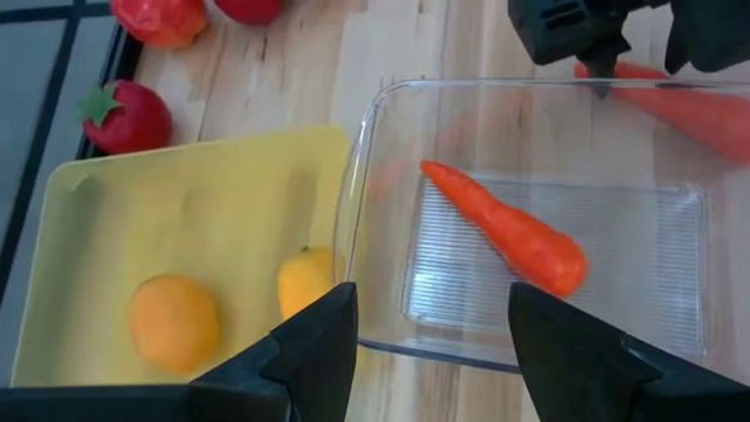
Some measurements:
If the glossy orange-red carrot at pixel (541,254) and the orange carrot at pixel (734,124) got mixed up and traded places, where would the glossy orange-red carrot at pixel (541,254) sit relative to the orange carrot at pixel (734,124) afterward, left or right? Right.
To carry something from the orange carrot at pixel (734,124) over to the glossy orange-red carrot at pixel (541,254), which direction in the camera image does the arm travel, right or left? Left.
In pixel coordinates with the origin at the top-left and y increasing downward, which has the larger y value: the glossy orange-red carrot at pixel (541,254) or the orange carrot at pixel (734,124)? The glossy orange-red carrot.
